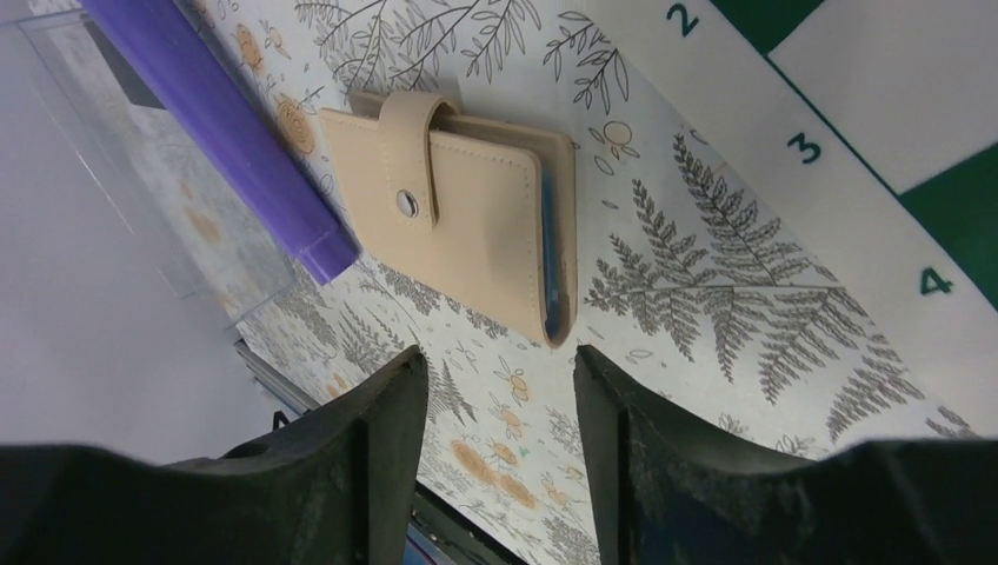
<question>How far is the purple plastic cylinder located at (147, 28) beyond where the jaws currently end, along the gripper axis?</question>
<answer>6 in</answer>
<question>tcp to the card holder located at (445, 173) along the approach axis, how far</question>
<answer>2 in</answer>
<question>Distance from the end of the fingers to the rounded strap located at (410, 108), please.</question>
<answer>3 in</answer>
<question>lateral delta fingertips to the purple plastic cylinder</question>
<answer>6 in left</answer>
